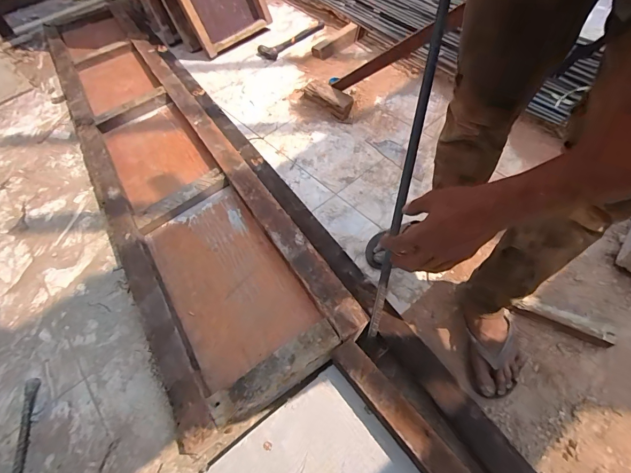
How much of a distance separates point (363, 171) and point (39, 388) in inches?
38.83

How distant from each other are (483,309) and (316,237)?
0.409 metres

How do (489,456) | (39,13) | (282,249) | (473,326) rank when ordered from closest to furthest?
(489,456)
(473,326)
(282,249)
(39,13)

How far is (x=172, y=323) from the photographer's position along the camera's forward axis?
78.1 centimetres

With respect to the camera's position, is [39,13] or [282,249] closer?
[282,249]

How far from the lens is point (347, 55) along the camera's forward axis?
1.522 meters

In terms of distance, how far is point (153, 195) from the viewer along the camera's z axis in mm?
1064

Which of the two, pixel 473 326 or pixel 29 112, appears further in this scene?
pixel 29 112

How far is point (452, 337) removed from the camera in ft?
2.563

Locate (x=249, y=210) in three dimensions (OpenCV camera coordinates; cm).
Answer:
(-18.2, -7.2, 97.1)

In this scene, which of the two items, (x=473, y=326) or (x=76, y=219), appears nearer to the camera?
(x=473, y=326)

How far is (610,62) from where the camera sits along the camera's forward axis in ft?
1.299

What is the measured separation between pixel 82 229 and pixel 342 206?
762 millimetres

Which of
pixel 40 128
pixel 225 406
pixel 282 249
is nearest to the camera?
pixel 225 406

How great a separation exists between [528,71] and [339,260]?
0.505 meters

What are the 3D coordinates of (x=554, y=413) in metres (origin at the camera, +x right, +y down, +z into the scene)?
(0.464, 0.344, 0.673)

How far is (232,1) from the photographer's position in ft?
5.422

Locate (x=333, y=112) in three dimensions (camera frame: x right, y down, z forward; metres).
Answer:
(0.067, -0.454, 1.275)

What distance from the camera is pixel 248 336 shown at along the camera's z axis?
776 mm

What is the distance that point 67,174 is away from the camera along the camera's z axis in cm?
119.5

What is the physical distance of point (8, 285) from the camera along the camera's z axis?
3.002ft

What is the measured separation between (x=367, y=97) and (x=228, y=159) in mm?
635

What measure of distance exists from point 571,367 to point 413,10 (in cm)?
152.2
